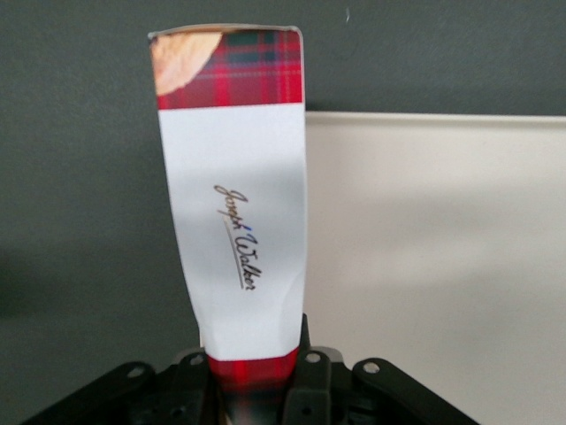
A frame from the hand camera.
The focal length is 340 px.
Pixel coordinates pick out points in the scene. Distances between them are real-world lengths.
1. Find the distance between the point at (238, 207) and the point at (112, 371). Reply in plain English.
The point at (238, 207) and the point at (112, 371) sit about 6.7 cm from each other.
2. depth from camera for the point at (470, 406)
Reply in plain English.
The estimated depth of the point at (470, 406) from the camera is 26.4 cm.
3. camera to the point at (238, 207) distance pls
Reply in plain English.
In this image, the depth of the point at (238, 207) is roughly 10.3 cm.
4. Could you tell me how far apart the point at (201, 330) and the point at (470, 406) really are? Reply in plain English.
In the real scene, the point at (201, 330) and the point at (470, 406) are separated by 25.1 cm, point to point.
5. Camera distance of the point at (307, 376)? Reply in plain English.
From the lens, the point at (307, 376) is about 10.5 cm away.
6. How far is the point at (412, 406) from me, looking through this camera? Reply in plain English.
The point at (412, 406) lies at roughly 9.0 cm from the camera.
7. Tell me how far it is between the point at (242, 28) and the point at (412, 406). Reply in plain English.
The point at (242, 28) and the point at (412, 406) sit about 11.1 cm from each other.
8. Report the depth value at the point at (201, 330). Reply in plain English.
In camera coordinates, the point at (201, 330) has a depth of 11.6 cm.
